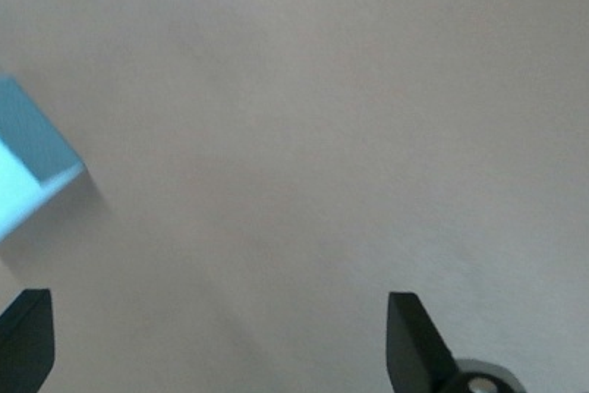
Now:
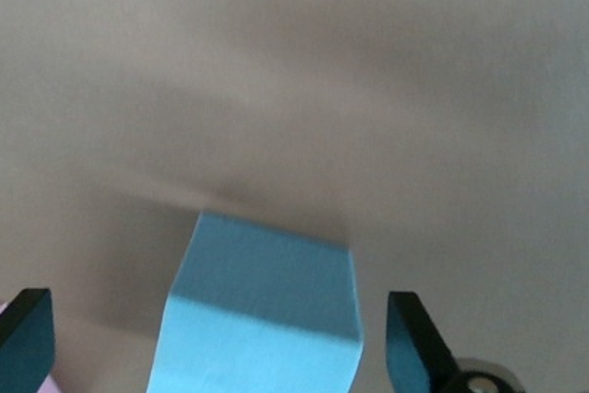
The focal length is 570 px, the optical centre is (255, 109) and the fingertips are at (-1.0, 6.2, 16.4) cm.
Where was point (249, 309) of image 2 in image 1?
out of view
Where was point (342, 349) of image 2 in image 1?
[30, 180]
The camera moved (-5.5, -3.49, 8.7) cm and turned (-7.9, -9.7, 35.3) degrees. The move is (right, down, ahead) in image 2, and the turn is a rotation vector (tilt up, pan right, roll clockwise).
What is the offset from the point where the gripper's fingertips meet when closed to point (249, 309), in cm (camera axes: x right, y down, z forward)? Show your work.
In image 1: out of view, so can't triangulate
Depth ≈ 16.7 cm
Right of the camera = (x - centre x) × depth / focal length = (249 - 255) × 16.7 / 570 = -0.2 cm
Down from the camera = (y - centre y) × depth / focal length = (309 - 109) × 16.7 / 570 = 5.9 cm
From the fingertips = (right, down, depth) - fingertips = (-0.2, 5.9, 16.7) - (-1.0, 6.2, 16.4) = (0.8, -0.3, 0.3) cm
Between the fingers? yes
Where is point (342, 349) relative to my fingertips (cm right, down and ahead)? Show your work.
In image 1: (30, 180)
Lens distortion: small
Corrected for the turn = (30, 180) rotated by (7.9, 9.7, -35.3) degrees = (187, 186)
Shift in y = 186 - 349 = -163 px
Pixels from centre = 186 - 109 = 77 px
Depth = (focal length × move down - pixels from centre × move ahead) / shift = (570 × (-3.49) - 77 × 8.7) / (-163) = (-1989.3 - 669.9) / (-163) = -2659.2 / (-163) = 16.3 cm
Right of the camera = (x - centre x) × depth / focal length = (342 - 255) × 16.3 / 570 = 2.5 cm
Down from the camera = (y - centre y) × depth / focal length = (349 - 109) × 16.3 / 570 = 6.9 cm
From the fingertips = (right, down, depth) - fingertips = (2.5, 6.9, 16.3) - (-1.0, 6.2, 16.4) = (3.5, 0.7, -0.1) cm
Between the fingers? maybe
